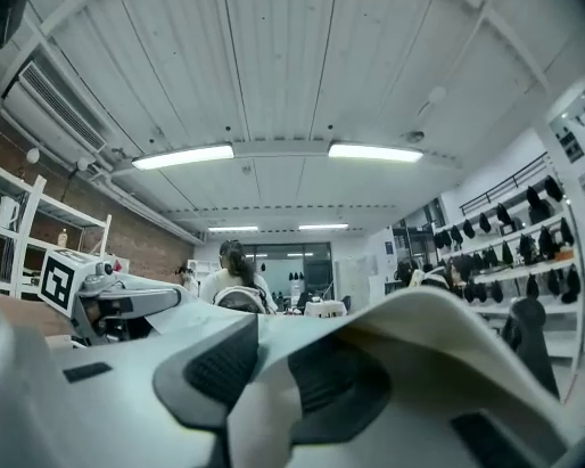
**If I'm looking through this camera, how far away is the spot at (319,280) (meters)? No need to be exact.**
Roughly 4.85 meters

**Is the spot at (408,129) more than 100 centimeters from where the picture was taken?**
Yes

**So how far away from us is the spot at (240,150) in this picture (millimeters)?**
Roughly 1839 millimeters

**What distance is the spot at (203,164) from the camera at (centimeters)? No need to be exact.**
Roughly 217 centimeters

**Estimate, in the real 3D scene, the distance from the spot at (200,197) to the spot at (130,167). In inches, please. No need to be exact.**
Roughly 58 inches

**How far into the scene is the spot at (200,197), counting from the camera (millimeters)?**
Roughly 3068 millimeters

